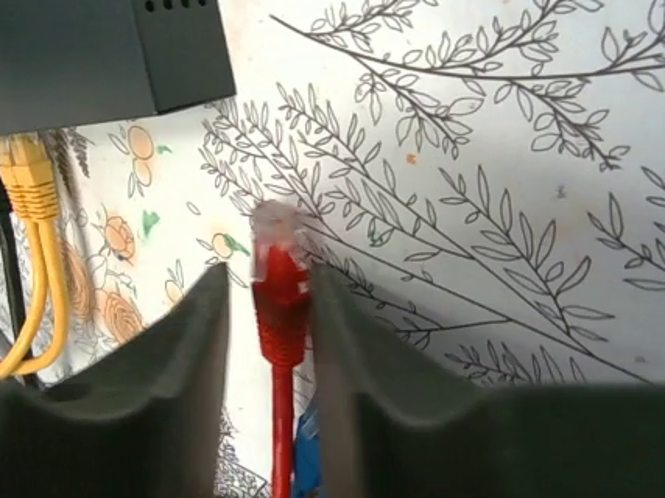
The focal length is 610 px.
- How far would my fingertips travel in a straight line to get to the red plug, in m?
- 0.010 m
